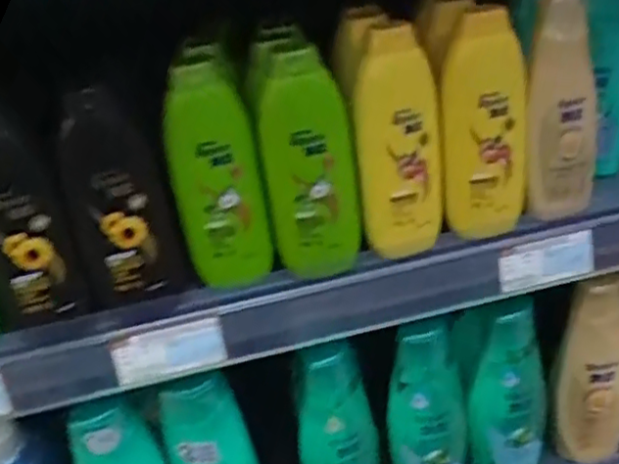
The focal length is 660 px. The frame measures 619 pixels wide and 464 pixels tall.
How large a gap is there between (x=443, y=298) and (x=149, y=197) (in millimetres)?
232

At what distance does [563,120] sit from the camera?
47.6 centimetres

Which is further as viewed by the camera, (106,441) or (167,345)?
(106,441)

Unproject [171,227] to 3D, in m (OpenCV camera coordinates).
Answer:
(-0.094, -0.003, 0.452)

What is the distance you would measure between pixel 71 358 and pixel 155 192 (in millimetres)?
135

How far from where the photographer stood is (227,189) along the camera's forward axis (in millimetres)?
443

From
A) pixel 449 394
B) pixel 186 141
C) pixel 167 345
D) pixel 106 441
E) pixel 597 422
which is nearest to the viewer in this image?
pixel 186 141

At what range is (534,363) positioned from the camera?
60.0 centimetres

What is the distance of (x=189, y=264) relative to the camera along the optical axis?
1.532ft

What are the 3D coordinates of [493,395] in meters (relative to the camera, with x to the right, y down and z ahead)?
(0.168, 0.150, 0.603)

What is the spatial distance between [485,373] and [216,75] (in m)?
0.365

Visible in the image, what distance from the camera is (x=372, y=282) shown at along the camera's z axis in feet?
1.615

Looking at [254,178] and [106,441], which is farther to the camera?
[106,441]

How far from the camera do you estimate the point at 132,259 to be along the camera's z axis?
0.451 metres

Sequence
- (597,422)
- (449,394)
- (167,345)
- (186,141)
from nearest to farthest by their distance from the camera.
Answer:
1. (186,141)
2. (167,345)
3. (449,394)
4. (597,422)

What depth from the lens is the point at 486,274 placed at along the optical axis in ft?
1.675

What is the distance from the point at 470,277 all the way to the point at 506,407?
6.59 inches

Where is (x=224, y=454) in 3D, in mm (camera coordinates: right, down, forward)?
(-72, 190, 563)

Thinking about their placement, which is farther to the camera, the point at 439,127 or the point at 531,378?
the point at 531,378

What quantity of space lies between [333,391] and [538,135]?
10.38 inches

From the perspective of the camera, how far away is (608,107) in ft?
1.794

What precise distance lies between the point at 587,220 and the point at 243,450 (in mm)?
347

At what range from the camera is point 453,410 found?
0.601 metres
